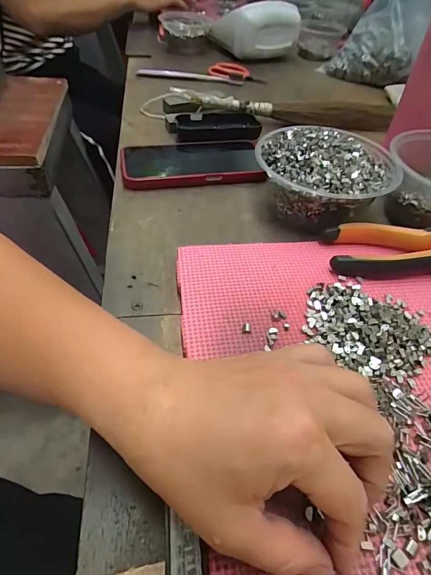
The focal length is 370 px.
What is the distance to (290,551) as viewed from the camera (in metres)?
0.15

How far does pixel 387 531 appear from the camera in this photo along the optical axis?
0.18 metres

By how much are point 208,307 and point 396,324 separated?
0.446 ft

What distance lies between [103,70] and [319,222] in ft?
3.77

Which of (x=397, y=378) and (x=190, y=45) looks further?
(x=190, y=45)

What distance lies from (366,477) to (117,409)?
0.389 ft

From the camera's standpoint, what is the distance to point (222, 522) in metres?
0.14

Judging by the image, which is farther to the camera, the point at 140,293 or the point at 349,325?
the point at 140,293

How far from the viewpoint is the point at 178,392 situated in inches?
6.39

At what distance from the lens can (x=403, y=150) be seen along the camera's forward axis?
1.317 feet

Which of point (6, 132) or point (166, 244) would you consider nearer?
point (166, 244)

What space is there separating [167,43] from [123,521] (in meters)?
0.85

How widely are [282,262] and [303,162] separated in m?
0.10

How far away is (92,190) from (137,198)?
1.658ft

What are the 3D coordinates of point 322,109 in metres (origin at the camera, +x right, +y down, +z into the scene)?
(0.155, -0.259, 0.532)

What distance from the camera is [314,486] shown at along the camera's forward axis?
14.0 cm

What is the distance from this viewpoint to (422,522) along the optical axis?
18.4 centimetres

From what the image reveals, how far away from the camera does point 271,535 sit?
15.0cm

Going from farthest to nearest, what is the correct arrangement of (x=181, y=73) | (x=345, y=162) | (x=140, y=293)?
(x=181, y=73) → (x=345, y=162) → (x=140, y=293)

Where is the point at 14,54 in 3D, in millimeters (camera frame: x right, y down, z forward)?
(-459, -534, 836)

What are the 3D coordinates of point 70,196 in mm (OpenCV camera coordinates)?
(-337, -210, 849)

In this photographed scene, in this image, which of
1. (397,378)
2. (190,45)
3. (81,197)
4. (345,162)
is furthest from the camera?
(81,197)

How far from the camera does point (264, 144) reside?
0.36 m
